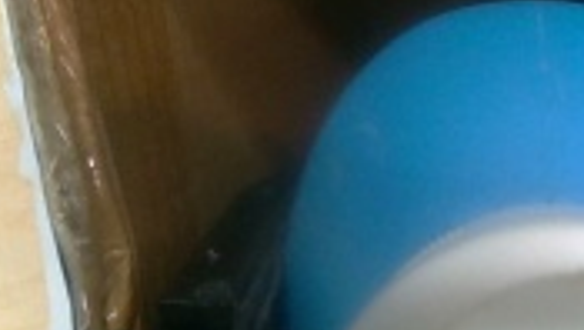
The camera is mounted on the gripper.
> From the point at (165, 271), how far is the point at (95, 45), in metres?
Looks like 0.028 metres.
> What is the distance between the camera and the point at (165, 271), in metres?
Somewhere near 0.082 metres.
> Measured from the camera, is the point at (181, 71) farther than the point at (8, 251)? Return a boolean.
false
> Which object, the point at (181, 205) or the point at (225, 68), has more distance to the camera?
The point at (225, 68) is the farther one.
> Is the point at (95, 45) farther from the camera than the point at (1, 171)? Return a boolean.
false
